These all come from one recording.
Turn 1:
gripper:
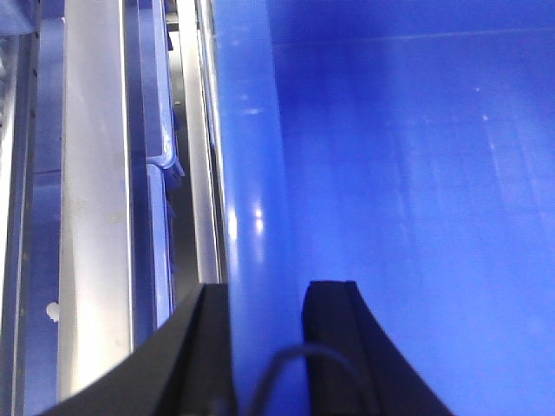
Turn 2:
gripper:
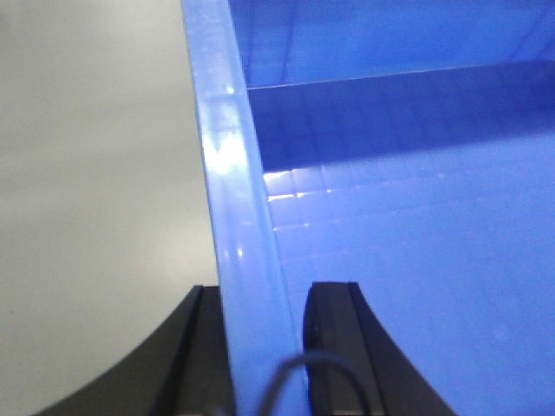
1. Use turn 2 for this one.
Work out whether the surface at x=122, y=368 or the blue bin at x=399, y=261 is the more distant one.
blue bin at x=399, y=261
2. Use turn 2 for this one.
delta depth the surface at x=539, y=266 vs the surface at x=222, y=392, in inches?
8.4
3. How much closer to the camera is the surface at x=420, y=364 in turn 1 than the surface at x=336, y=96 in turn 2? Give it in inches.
3.5
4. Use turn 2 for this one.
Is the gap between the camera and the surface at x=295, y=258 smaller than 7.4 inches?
No.
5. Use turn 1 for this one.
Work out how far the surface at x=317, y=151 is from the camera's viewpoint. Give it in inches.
11.1
